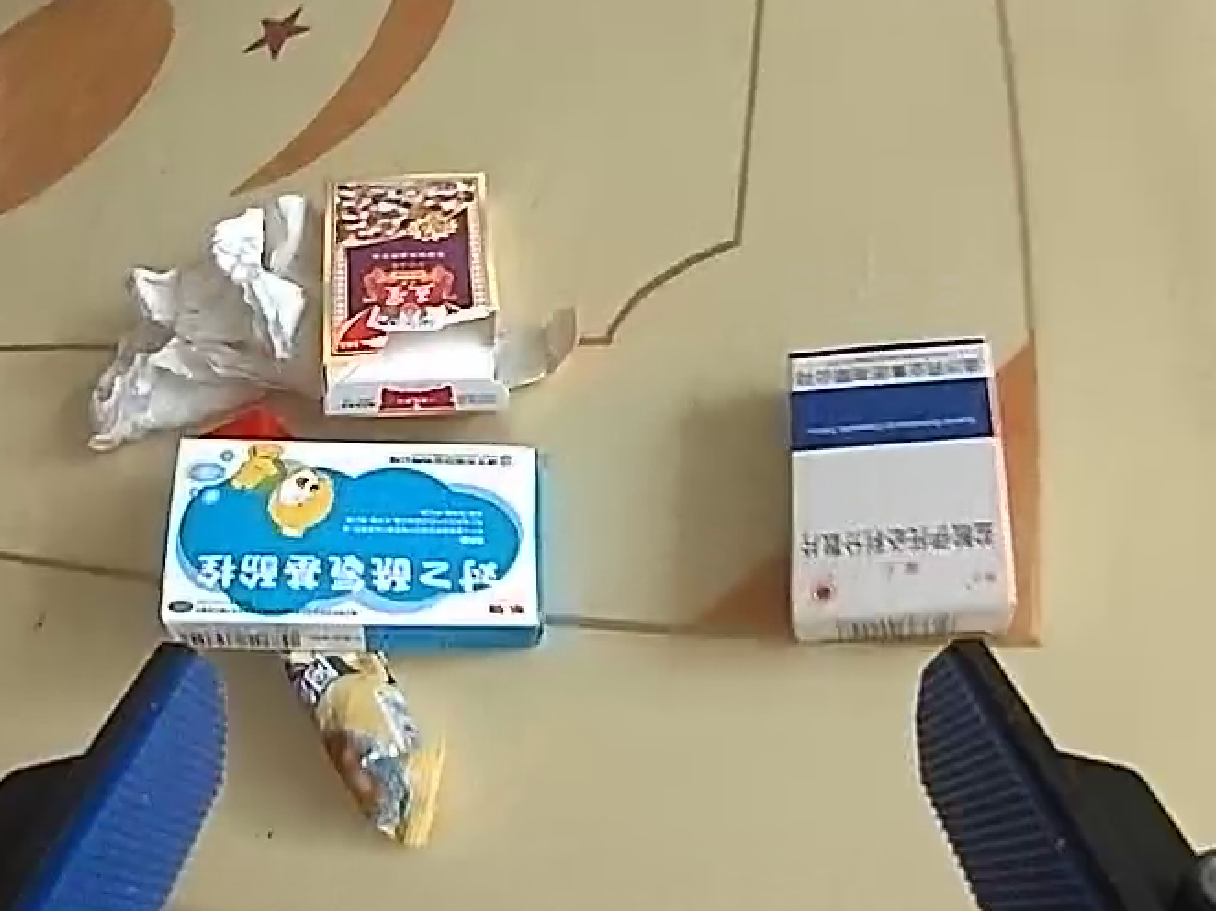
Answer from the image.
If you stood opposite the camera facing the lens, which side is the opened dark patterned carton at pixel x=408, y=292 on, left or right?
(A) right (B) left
A
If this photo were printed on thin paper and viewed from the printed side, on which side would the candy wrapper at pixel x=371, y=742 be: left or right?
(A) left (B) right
A
